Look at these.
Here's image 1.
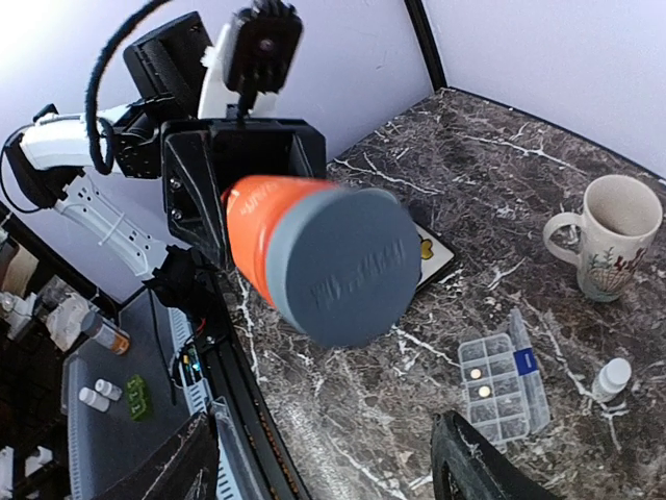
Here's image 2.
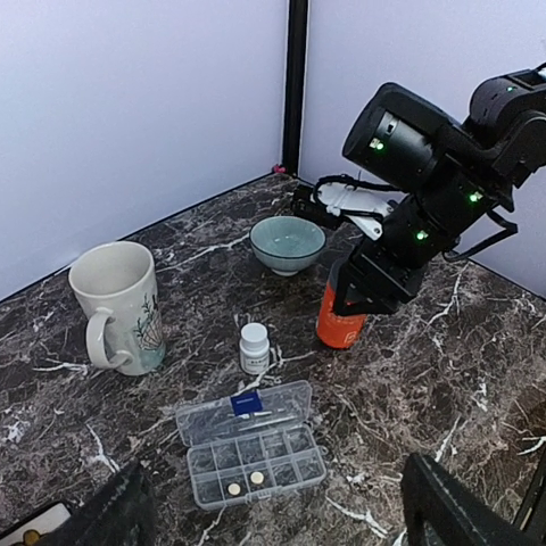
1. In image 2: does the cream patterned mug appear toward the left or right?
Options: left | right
left
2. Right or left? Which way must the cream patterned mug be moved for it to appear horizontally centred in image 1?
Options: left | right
left
